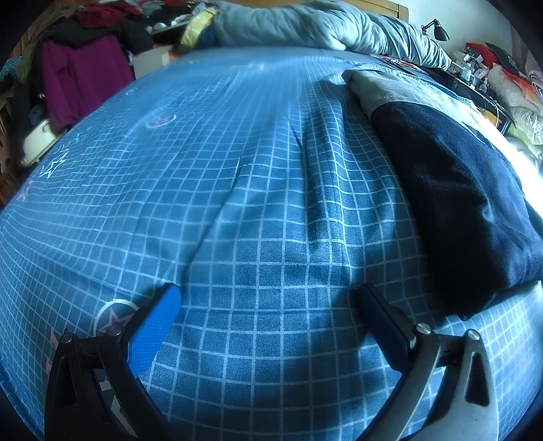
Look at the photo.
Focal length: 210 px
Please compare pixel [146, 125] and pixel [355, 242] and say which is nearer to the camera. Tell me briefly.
Pixel [355, 242] is nearer.
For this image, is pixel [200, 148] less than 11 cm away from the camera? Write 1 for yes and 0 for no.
0
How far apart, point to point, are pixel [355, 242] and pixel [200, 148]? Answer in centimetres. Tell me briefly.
It comes to 15.5 cm.
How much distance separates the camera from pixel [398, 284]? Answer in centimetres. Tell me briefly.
It's roughly 10.3 cm from the lens.
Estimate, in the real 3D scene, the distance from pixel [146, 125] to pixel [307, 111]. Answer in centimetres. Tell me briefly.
I'd say 21.2 cm.
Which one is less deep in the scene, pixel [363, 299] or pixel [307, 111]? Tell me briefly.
Closer: pixel [363, 299]
